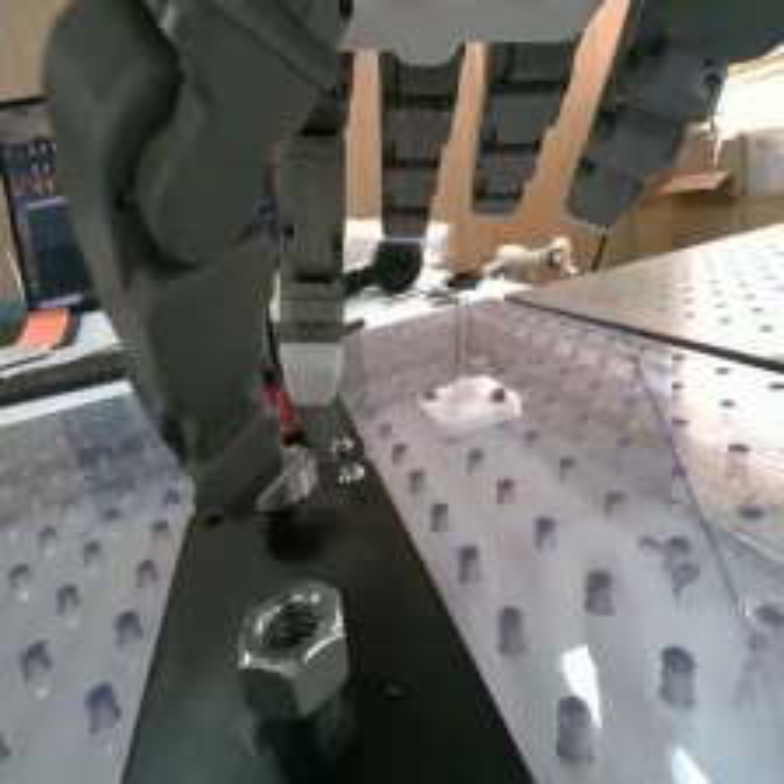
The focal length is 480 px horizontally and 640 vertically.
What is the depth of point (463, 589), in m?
0.13
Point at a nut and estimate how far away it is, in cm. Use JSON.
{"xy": [285, 673], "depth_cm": 7.9}
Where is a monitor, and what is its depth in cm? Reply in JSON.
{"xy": [54, 271], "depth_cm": 93.7}
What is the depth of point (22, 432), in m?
0.34
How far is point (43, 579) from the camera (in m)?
0.17
